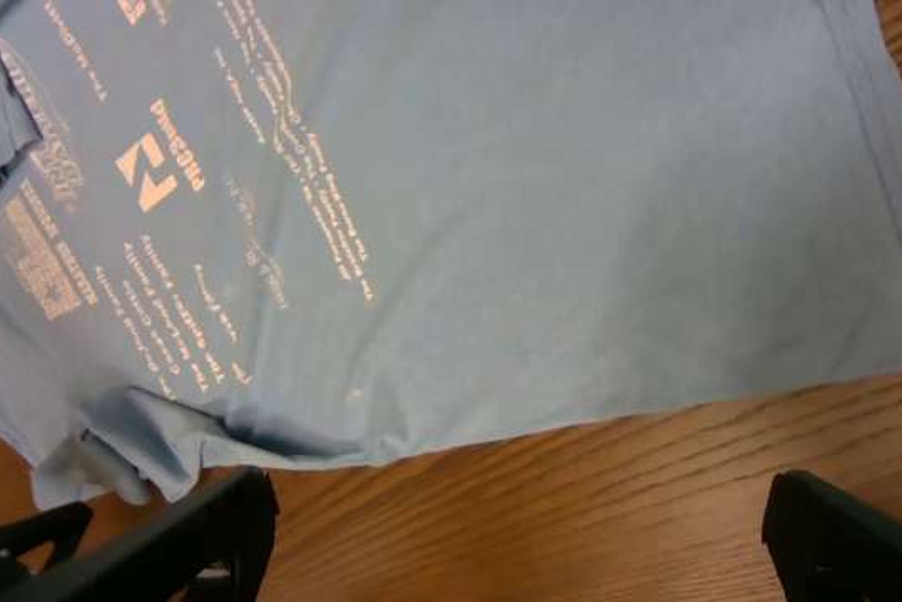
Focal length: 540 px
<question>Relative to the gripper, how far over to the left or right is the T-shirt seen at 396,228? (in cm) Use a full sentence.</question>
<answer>The side-to-side move that centers the gripper on the T-shirt seen at 396,228 is 6.6 centimetres left.</answer>
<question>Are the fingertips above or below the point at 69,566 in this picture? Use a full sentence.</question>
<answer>The fingertips appear above the point at 69,566 in the picture.</answer>
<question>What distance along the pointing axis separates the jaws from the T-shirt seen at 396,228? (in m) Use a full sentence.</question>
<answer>Measured along the approach axis, the fingertips are short of the T-shirt seen at 396,228 by 0.203 metres.</answer>
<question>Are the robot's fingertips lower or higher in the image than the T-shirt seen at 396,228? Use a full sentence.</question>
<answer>In the image, the robot's fingertips appear lower than the T-shirt seen at 396,228.</answer>
